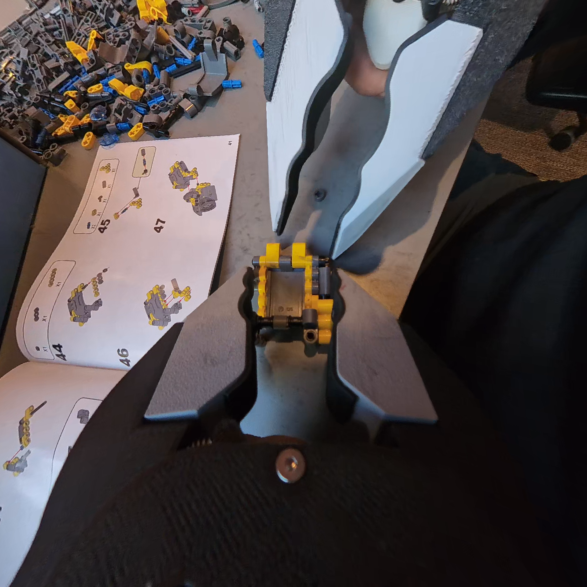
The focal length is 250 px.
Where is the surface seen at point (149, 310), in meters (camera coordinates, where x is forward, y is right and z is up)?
(0.151, -0.088, -0.011)

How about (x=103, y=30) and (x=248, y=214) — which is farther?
(x=103, y=30)

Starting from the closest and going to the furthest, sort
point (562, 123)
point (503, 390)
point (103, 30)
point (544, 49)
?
point (503, 390), point (544, 49), point (103, 30), point (562, 123)

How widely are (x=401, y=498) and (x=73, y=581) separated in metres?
0.054

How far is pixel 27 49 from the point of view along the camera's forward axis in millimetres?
238

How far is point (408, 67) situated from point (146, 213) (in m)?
0.180

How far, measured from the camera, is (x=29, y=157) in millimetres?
201

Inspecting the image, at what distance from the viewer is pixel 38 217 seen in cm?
20.1

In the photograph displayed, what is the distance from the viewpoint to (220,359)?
0.078 m

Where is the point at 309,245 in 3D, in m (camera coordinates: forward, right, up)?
(0.162, 0.010, 0.032)

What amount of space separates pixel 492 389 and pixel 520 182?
224 millimetres

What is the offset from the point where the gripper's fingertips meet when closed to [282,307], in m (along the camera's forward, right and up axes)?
(-0.001, -0.006, -0.023)

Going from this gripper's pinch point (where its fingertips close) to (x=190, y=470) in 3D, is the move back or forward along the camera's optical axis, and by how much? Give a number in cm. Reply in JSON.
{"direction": "back", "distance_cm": 10.3}

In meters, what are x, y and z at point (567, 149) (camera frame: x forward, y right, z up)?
(0.845, 0.941, 0.495)

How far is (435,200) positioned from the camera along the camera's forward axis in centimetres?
15.8

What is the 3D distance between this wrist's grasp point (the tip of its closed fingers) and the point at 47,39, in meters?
0.350

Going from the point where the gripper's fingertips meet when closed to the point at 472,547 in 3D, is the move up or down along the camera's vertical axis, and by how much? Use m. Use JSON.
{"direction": "down", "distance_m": 0.056}

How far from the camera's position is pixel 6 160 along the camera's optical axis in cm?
18.4

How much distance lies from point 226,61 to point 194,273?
185 millimetres

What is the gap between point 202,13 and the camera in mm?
232

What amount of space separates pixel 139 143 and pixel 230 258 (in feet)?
0.454

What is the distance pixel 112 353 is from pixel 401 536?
6.69 inches

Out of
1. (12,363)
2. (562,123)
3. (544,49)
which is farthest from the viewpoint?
(562,123)

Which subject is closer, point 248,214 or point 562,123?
point 248,214

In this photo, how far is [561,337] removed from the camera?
3.93 inches

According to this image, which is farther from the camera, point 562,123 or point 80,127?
point 562,123

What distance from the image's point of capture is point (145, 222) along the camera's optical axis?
181mm
